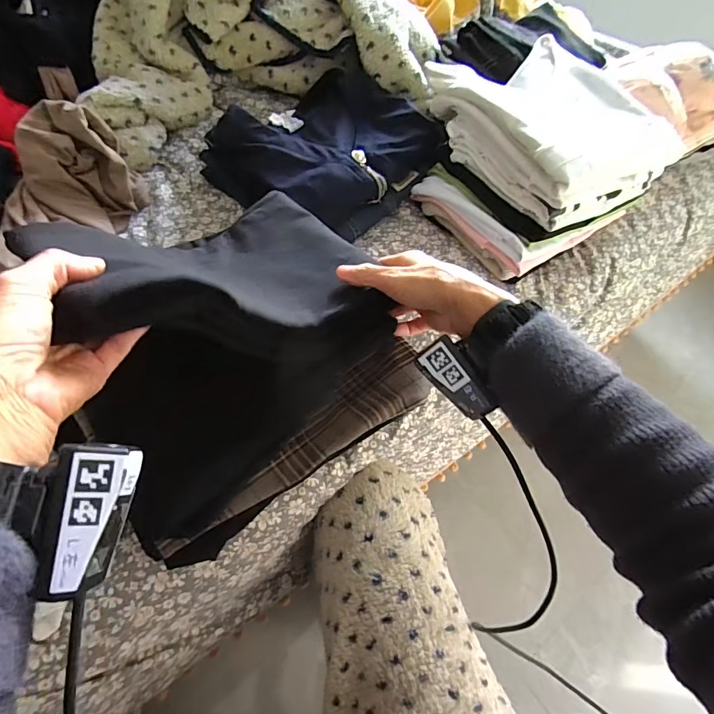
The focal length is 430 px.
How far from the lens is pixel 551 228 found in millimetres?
530

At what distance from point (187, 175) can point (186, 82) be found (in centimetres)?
14.7

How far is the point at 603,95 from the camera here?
1.956 feet

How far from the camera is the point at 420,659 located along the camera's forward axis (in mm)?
408

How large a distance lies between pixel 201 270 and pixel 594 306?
580 millimetres

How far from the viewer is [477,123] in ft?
1.824

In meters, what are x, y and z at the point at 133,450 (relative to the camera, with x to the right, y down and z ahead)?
(-0.114, 0.048, 0.221)

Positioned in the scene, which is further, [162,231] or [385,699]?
[162,231]

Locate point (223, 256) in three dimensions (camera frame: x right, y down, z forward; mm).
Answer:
(-132, -100, 429)

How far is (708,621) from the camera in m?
0.206

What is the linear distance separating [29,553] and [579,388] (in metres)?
0.308

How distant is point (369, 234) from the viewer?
60.7 cm

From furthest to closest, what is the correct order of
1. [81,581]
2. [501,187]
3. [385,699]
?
[501,187]
[385,699]
[81,581]

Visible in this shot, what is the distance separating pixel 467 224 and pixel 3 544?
56.3 cm

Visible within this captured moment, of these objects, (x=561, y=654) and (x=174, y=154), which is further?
(x=561, y=654)

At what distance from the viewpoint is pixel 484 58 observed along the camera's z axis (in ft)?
2.231

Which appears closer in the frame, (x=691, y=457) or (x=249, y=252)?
(x=691, y=457)

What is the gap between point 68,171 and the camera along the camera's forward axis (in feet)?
1.725

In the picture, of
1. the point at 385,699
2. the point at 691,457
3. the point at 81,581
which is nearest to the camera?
the point at 81,581

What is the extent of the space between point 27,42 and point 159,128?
23.7 centimetres

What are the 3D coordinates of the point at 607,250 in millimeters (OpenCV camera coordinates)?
(386, -164, 668)

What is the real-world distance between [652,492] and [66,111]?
0.682m

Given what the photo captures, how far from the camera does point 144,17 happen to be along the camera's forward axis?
628 millimetres
